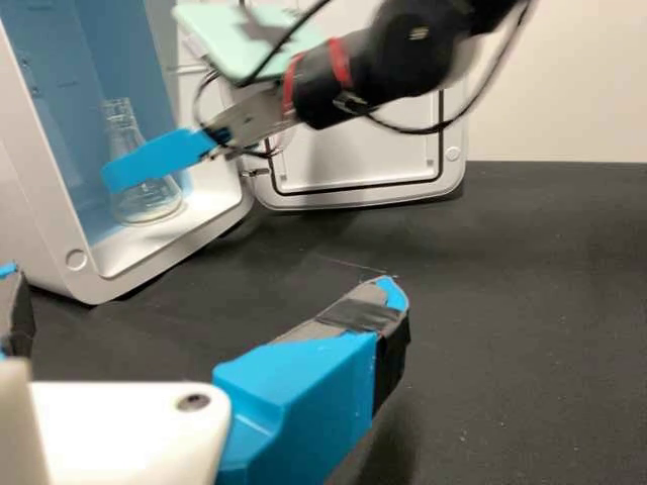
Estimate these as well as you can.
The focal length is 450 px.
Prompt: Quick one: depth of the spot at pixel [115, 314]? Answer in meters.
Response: Approximately 0.410m.

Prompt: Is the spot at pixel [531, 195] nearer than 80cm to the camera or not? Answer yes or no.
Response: Yes.

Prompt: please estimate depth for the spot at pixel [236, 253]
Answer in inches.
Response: Approximately 19.7in.

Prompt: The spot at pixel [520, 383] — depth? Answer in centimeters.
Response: Approximately 28.7cm.

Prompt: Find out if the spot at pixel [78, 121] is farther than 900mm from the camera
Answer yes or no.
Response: No.

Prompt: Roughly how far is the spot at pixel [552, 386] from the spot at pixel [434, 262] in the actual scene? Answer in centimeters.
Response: Approximately 17.0cm.

